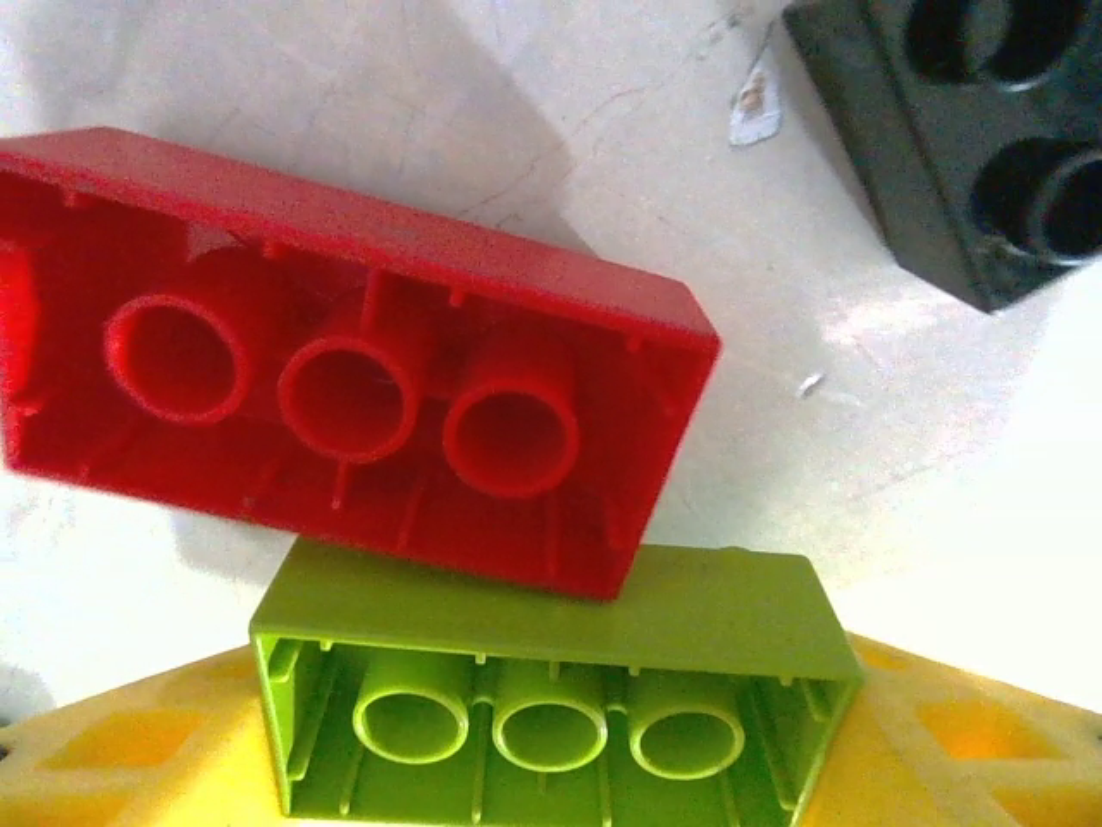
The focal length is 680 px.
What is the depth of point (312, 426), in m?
0.066
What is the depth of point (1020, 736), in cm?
6.7
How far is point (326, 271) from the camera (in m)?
0.072
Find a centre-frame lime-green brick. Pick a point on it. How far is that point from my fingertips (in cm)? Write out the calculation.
Where the fingertips would meet: at (546, 671), depth ≈ 9.3 cm
Centre-frame lime-green brick: at (434, 698), depth ≈ 7.6 cm
Forward = object depth - fingertip depth = 7.6 - 9.3 = -1.7 cm
Right of the fingertips ≈ -1.3 cm
Down from the fingertips ≈ -0.3 cm
Total distance = √(forward² + right² + down²) = √((-1.7)² + (-1.3)² + (-0.3)²) = 2.2 cm
